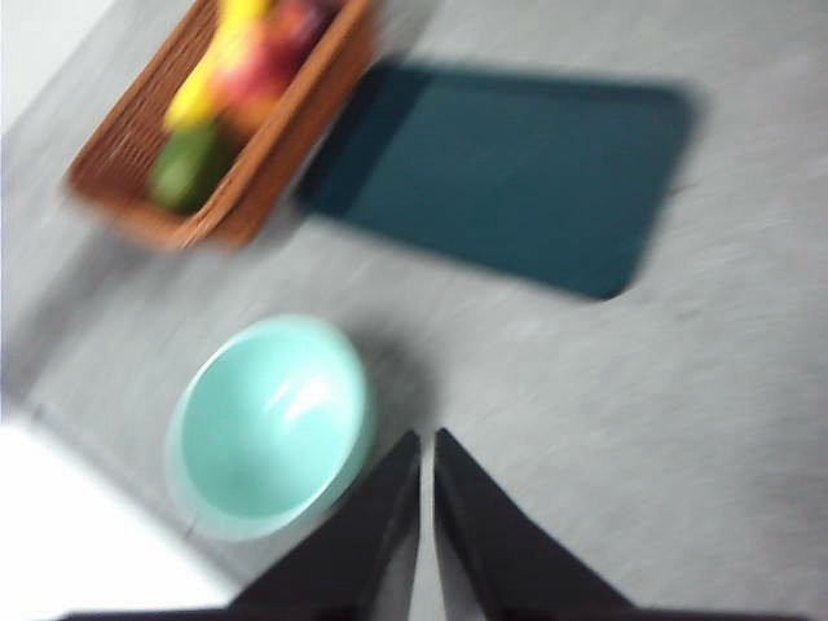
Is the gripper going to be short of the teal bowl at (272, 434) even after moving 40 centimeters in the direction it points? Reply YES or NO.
NO
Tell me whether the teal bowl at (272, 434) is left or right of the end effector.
From what I can see, left.
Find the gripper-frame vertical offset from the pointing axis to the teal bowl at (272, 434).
Move 14.1 centimeters down.
